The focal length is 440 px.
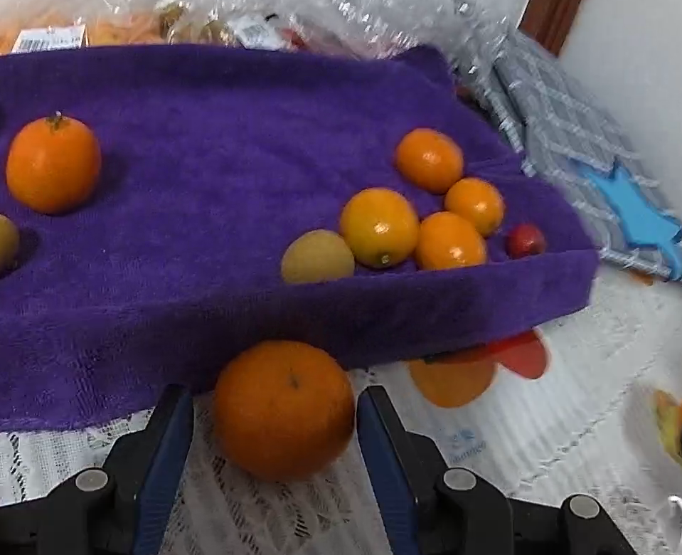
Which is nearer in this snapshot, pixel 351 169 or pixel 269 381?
pixel 269 381

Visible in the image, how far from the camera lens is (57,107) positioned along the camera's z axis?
7.99 inches

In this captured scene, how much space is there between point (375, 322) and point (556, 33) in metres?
0.66

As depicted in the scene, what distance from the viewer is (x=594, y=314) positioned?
0.775 feet

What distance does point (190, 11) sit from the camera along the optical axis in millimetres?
280

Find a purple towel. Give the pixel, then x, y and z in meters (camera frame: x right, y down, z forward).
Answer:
(176, 219), at (-0.070, -0.025, 0.175)

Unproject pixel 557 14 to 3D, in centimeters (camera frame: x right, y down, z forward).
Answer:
(35.4, -40.3, 53.2)

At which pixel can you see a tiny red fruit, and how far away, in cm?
(525, 240), 22.7 cm

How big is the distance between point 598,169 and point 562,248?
200 mm

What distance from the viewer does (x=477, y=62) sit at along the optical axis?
348 millimetres

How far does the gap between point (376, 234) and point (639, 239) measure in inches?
10.09

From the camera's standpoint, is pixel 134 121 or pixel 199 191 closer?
pixel 199 191

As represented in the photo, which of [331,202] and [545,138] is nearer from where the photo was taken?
[331,202]

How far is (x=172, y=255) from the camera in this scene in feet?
0.53

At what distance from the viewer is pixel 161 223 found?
17.1 cm

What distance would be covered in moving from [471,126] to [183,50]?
0.20 m

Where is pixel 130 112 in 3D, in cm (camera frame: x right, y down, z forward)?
(-12.2, -10.0, 22.4)

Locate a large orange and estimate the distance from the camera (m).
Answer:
(286, 411), 0.108 m

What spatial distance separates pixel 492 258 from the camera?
0.728 feet

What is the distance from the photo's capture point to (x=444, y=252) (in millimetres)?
182
